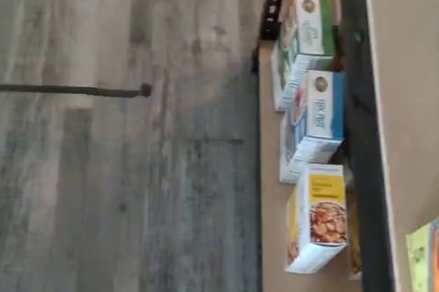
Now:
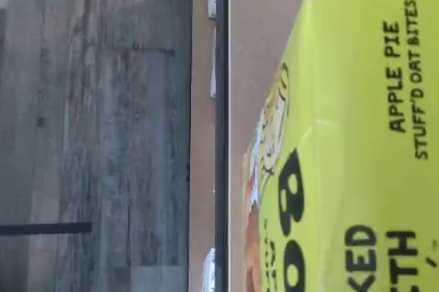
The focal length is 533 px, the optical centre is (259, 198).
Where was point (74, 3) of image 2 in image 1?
[152, 102]
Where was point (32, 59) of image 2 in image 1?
[115, 152]
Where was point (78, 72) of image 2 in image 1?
[156, 162]
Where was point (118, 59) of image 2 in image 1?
[192, 150]
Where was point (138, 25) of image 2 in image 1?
[208, 119]
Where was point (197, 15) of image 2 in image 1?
[264, 109]
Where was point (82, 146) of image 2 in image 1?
[159, 230]
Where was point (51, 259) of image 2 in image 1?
out of view
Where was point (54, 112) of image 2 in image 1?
[135, 199]
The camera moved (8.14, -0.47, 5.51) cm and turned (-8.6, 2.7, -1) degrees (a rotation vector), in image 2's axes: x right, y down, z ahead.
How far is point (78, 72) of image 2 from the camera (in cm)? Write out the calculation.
Match in image 1: (156, 162)
Lens distortion: small
Corrected for the turn = (156, 162) rotated by (8.6, -2.7, 1) degrees = (128, 77)
Parallax in x = 128 - 78 = 50 px
Pixels from centre = 128 - 259 = -131 px
Depth = (focal length * move right - pixels from centre * move ahead) / parallax = (533 * 8.14 - (-131) * 5.51) / 50 = (4338.62 - (-721.81)) / 50 = 5060.43 / 50 = 101.2 cm
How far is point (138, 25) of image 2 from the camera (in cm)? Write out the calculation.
Match in image 1: (208, 119)
Lens distortion: small
Corrected for the turn = (208, 119) rotated by (8.6, -2.7, 1) degrees = (182, 33)
Parallax in x = 182 - 138 = 44 px
Pixels from centre = 182 - 259 = -77 px
Depth = (focal length * move right - pixels from centre * move ahead) / parallax = (533 * 8.14 - (-77) * 5.51) / 44 = (4338.62 - (-424.27)) / 44 = 4762.89 / 44 = 108.2 cm
